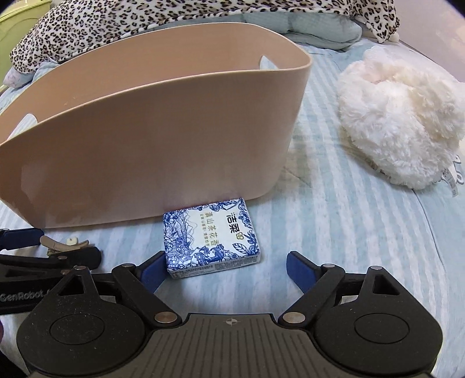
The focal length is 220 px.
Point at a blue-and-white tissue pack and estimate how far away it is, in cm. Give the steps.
Position in the image: (210, 238)
Opposite edges: (164, 246), (253, 229)
Apparent size = √((253 - 164)² + (246 - 229)²) = 91 px
Actual size ≈ 6.3 cm
Distance from the camera = focal length · actual size / apparent size = 220 · 6.3 / 91 = 15.2 cm
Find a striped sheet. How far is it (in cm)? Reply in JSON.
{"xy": [330, 209], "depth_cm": 17.9}
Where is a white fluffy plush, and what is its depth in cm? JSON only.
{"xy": [402, 110], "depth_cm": 15.3}
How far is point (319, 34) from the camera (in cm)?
48.6
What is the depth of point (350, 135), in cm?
19.0
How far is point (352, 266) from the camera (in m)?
0.150
